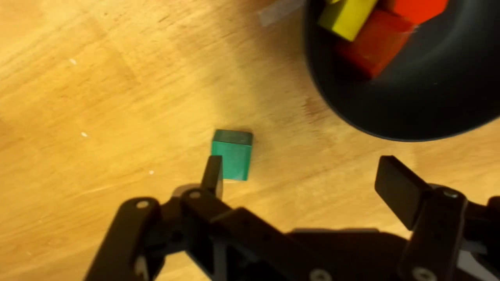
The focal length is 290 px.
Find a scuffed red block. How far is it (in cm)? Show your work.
Position in the image: (386, 31)
Endpoints: (362, 27), (395, 54)
Size in the image = √((395 − 362)² + (54 − 27)²) = 43 px
Real size ≈ 3.2 cm
Distance from the camera = focal length × real size / size in the image = 290 × 3.2 / 43 = 21.6 cm
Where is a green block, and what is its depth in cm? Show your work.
Position in the image: (231, 141)
Endpoints: (228, 179), (233, 130)
Size in the image = √((233 − 228)² + (179 − 130)²) = 49 px
Real size ≈ 4.6 cm
Distance from the camera = focal length × real size / size in the image = 290 × 4.6 / 49 = 27.2 cm
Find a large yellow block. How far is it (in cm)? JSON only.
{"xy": [344, 16], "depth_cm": 19.7}
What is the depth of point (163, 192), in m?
0.322
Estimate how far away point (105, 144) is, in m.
0.296
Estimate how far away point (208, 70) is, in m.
0.257
